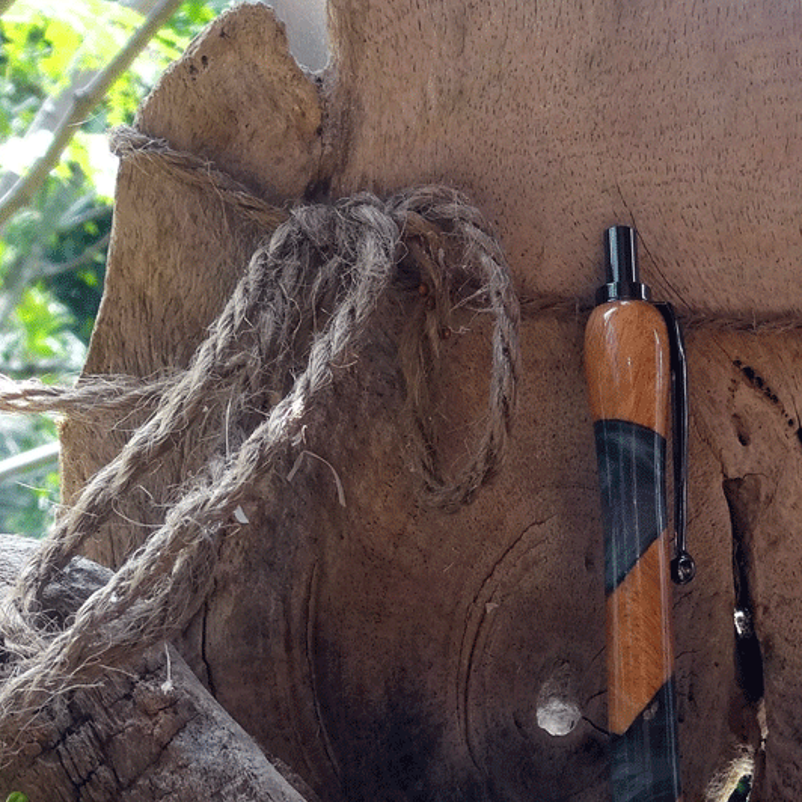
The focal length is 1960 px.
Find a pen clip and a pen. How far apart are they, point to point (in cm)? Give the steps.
Pen clip: at (680, 445), depth: about 30.6 cm
Pen: at (645, 671), depth: about 29.6 cm
Gap in the image plane: about 3.6 cm
Depth gap = 30.6 - 29.6 = 1.0 cm
Straight-line distance = sqrt(gap in the image plane^2 + depth gap^2) = sqrt(3.6^2 + 1.0^2) = 3.7 cm
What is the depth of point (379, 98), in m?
0.293
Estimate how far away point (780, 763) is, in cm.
32.4
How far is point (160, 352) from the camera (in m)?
0.302
